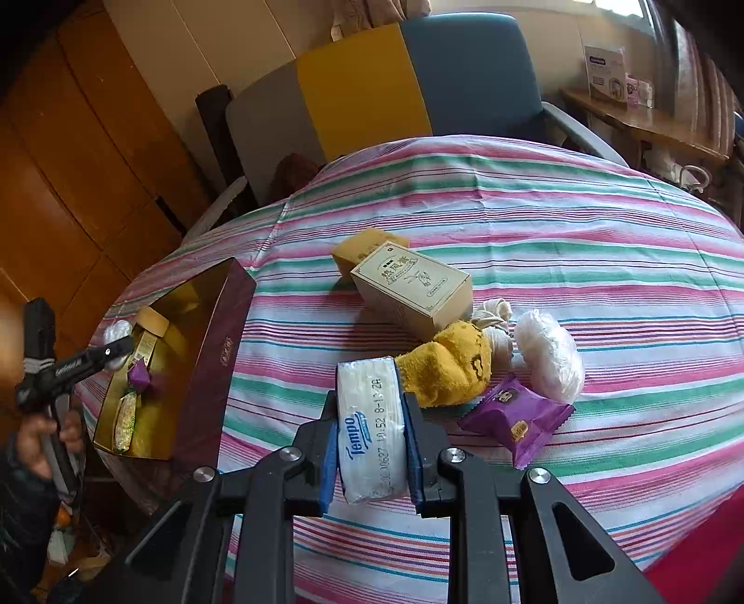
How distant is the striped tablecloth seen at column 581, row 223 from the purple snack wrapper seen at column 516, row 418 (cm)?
Roughly 27.1 centimetres.
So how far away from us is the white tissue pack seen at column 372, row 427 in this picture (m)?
0.091 metres from the camera.
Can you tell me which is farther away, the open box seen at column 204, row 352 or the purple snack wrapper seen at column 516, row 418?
It would be the open box.
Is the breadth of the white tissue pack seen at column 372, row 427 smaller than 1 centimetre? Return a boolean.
False
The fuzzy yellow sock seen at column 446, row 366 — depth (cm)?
The camera is 16.3 centimetres from the fuzzy yellow sock seen at column 446, row 366.
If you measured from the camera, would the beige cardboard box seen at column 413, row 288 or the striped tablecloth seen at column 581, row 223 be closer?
The beige cardboard box is the nearer one.
